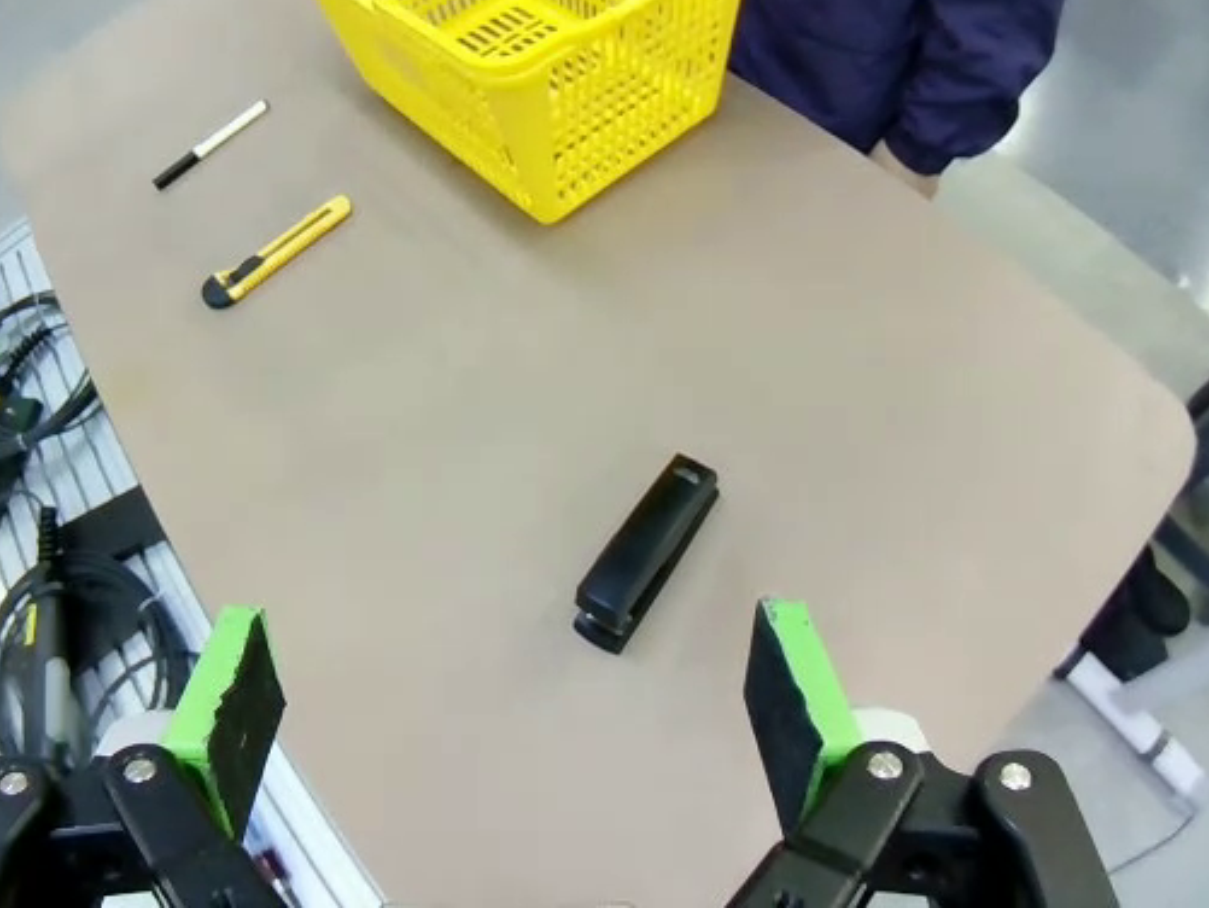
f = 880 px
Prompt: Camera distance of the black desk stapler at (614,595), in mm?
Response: 456 mm

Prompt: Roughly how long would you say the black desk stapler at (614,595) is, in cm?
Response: 12.0 cm

